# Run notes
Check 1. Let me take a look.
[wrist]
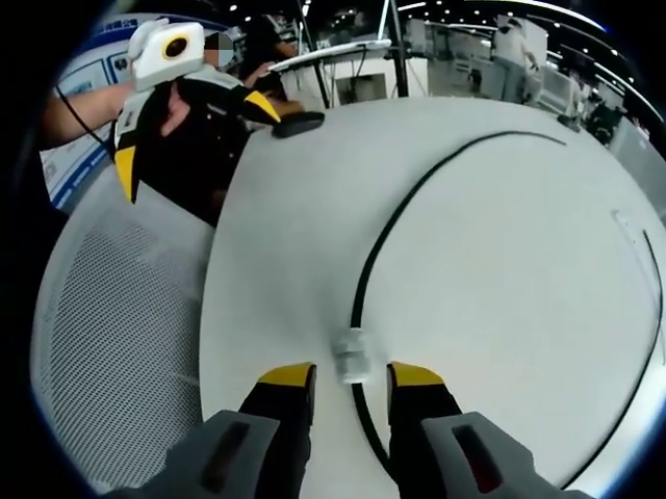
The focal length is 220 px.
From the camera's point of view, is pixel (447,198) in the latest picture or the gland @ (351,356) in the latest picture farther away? pixel (447,198) in the latest picture
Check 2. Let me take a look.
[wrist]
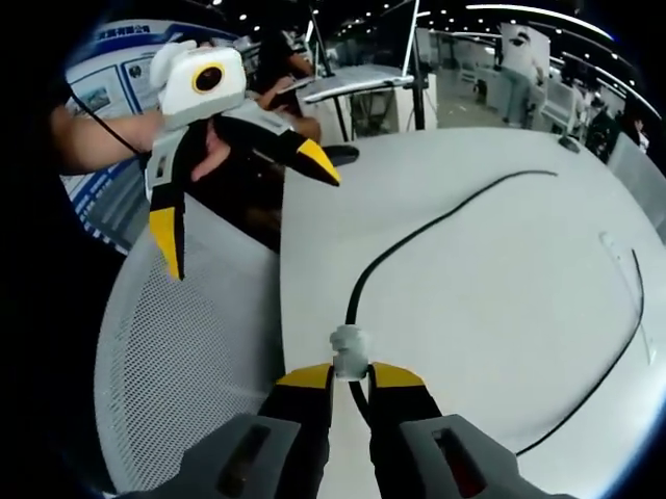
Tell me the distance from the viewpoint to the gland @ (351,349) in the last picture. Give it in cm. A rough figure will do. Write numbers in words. eleven centimetres
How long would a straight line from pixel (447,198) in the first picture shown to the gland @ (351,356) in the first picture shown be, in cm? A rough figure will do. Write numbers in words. seventeen centimetres
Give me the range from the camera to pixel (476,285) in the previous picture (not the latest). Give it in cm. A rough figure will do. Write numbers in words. fourteen centimetres
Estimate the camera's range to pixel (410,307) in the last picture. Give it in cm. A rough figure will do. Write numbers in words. twenty-three centimetres
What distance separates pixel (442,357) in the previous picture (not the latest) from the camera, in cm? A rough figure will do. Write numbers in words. twelve centimetres
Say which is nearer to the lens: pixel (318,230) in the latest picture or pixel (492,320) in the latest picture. pixel (492,320) in the latest picture
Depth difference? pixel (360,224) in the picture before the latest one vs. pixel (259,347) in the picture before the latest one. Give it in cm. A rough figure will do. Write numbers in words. five centimetres
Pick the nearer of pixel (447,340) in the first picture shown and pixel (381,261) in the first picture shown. pixel (447,340) in the first picture shown
